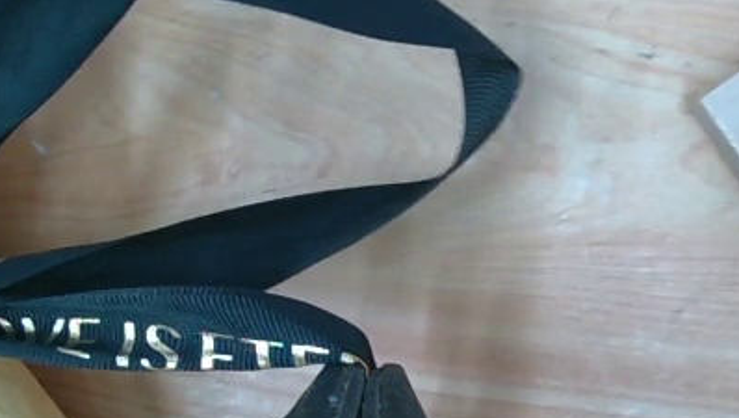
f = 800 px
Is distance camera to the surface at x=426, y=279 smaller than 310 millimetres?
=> yes
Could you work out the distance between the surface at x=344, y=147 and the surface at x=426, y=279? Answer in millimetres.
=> 35
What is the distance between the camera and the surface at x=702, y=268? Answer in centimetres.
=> 17.1
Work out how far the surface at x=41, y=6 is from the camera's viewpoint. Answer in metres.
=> 0.138
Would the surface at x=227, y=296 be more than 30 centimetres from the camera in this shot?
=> no
